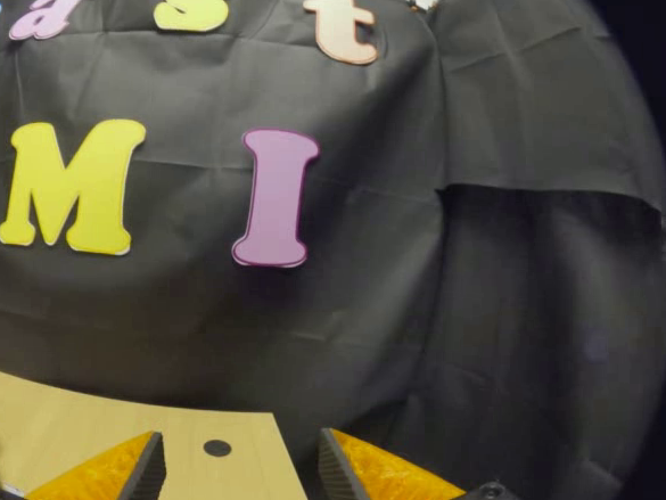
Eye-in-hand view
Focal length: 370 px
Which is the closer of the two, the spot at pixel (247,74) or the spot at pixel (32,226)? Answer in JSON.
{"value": "spot at pixel (32,226)"}

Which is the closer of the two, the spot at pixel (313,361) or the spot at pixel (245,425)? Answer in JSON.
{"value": "spot at pixel (245,425)"}

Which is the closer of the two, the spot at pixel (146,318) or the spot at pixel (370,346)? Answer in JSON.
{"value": "spot at pixel (146,318)"}

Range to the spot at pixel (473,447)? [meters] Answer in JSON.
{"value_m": 0.743}

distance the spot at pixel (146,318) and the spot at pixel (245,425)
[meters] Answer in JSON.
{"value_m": 0.348}

